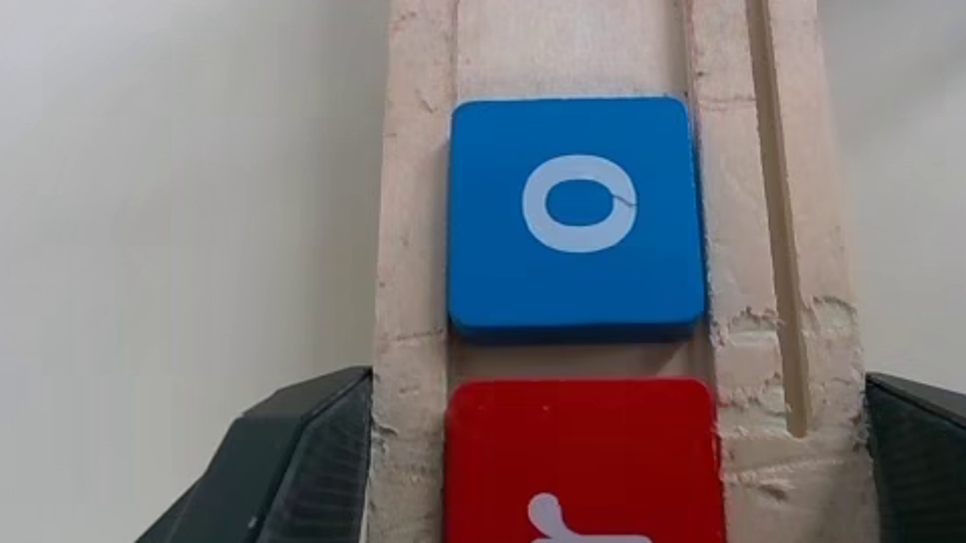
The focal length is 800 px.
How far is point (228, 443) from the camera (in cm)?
7.4
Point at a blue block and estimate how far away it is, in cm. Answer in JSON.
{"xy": [573, 227], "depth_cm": 10.3}
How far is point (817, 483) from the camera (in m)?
0.09
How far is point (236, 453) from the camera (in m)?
0.07
